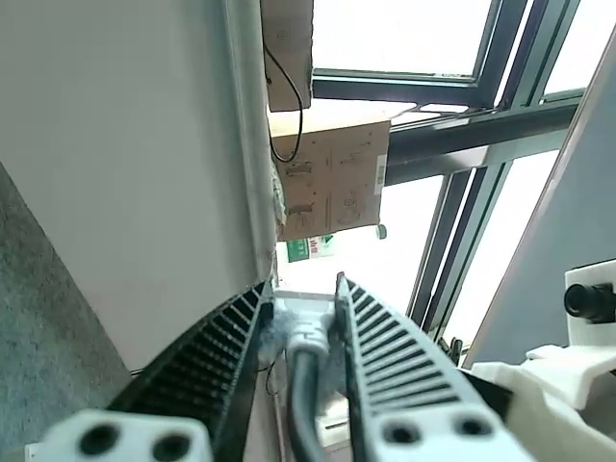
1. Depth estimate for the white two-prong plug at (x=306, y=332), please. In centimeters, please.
approx. 11.9 centimeters
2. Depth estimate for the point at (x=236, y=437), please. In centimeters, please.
approx. 9.0 centimeters
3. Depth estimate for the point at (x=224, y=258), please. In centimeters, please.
approx. 61.4 centimeters
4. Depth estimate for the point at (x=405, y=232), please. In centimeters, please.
approx. 140.9 centimeters
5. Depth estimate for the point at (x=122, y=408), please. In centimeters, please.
approx. 8.0 centimeters
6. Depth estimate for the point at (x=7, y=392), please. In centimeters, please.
approx. 34.7 centimeters
